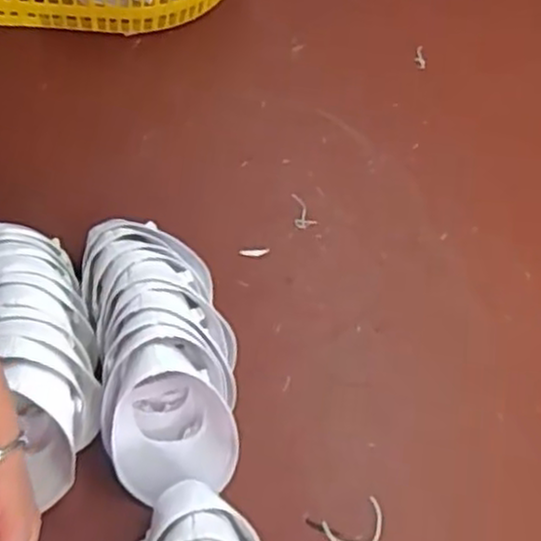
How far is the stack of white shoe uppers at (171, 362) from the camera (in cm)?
74.4
